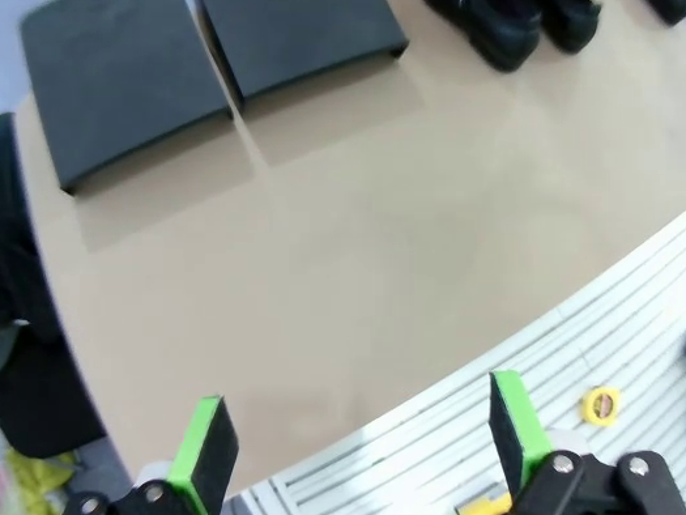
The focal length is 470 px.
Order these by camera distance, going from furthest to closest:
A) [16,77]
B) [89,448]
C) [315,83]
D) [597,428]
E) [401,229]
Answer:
1. [16,77]
2. [89,448]
3. [597,428]
4. [315,83]
5. [401,229]

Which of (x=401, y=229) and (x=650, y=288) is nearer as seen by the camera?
(x=401, y=229)

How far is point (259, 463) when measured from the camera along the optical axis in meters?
0.461

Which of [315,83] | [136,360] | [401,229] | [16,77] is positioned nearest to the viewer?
[136,360]

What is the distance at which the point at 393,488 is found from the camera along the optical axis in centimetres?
59.4

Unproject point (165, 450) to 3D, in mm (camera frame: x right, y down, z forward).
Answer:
(-190, 205, 455)

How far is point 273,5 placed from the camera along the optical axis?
51.2 cm

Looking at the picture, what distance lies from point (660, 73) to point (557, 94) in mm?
259

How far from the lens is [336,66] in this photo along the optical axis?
1.732 feet

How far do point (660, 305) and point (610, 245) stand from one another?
252mm

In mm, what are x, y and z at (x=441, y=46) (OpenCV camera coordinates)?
(137, -298, 618)

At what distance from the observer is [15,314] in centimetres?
87.9

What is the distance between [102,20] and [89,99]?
0.348 ft

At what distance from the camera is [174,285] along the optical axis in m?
0.504

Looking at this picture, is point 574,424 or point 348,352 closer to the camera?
point 348,352

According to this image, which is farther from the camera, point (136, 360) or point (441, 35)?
point (441, 35)

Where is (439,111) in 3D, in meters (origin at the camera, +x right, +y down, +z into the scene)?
(0.124, -0.188, 0.588)

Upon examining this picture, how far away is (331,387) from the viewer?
19.25 inches

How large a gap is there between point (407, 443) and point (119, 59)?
0.608 metres

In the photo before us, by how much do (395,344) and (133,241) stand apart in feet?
1.043

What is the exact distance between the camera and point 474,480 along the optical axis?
1.976 ft

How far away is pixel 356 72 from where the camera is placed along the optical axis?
59.3 cm

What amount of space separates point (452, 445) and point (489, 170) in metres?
0.373
